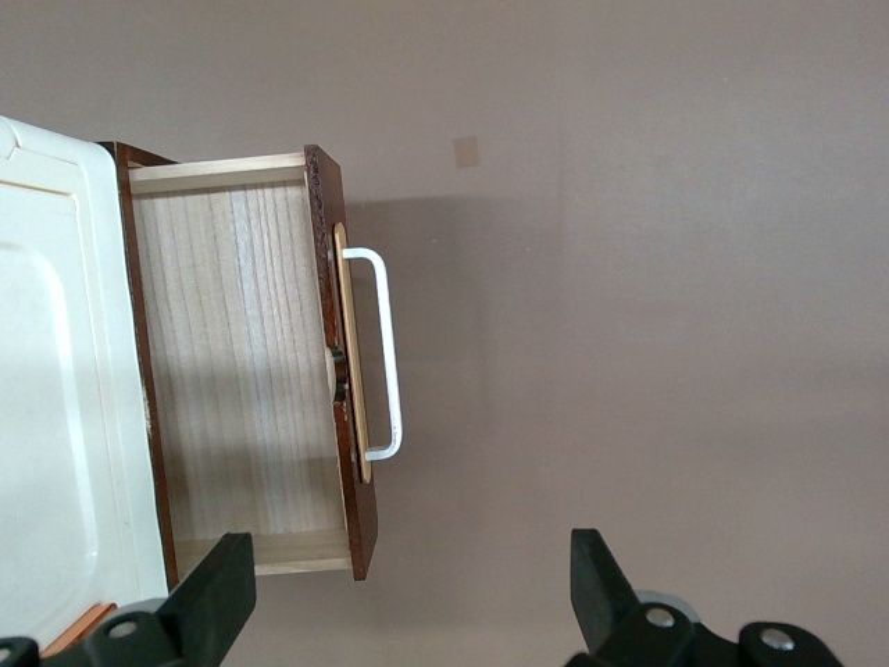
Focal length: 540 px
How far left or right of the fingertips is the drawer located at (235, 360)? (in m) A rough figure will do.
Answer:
left by 0.16m
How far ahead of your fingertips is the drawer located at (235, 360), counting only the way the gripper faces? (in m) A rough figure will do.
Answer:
0.27m
